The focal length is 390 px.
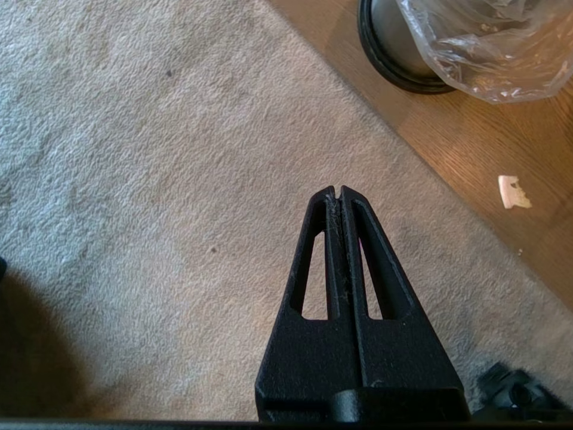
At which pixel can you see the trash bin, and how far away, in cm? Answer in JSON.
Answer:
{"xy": [393, 41], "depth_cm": 53.5}

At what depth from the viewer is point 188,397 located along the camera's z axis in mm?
632

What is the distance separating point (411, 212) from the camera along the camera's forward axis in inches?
23.96

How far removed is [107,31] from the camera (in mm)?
613

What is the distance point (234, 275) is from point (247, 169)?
16.8cm

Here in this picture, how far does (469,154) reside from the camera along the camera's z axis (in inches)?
23.77

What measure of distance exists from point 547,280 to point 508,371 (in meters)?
0.160

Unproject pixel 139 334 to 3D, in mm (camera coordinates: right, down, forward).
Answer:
(-235, 192, 630)

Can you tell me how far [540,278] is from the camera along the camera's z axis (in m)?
0.607

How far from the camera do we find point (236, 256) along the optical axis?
62.0 centimetres

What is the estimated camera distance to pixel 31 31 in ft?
2.024

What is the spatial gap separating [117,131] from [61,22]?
185 mm

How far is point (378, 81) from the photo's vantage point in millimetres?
604

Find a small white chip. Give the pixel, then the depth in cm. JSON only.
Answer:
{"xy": [512, 192], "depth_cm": 60.3}

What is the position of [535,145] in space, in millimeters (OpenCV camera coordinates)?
(397, -111, 599)

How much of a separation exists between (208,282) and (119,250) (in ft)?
0.486
